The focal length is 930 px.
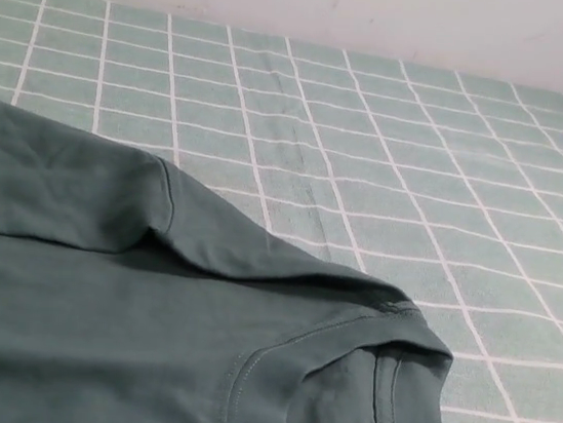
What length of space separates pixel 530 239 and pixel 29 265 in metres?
0.303

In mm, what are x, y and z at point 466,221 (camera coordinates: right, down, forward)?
(108, 6, 562)

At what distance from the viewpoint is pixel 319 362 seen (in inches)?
14.96

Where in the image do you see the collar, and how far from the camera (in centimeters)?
[255, 386], 36.5 centimeters

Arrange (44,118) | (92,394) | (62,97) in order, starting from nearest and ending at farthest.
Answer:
1. (92,394)
2. (44,118)
3. (62,97)

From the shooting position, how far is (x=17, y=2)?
68.7cm

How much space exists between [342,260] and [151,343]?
14.0 cm

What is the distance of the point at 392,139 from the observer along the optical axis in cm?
64.5

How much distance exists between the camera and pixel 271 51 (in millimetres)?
738

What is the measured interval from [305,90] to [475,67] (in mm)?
201

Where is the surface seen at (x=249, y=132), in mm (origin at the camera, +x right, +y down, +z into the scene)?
(-20, -49, 592)

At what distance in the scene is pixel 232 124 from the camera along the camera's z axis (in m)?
0.595

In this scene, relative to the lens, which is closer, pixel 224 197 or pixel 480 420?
pixel 480 420

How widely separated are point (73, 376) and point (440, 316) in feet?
0.634

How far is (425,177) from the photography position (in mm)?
603

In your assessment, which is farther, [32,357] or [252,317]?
[252,317]

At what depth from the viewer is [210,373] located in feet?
1.198

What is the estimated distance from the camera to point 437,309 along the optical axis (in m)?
0.463
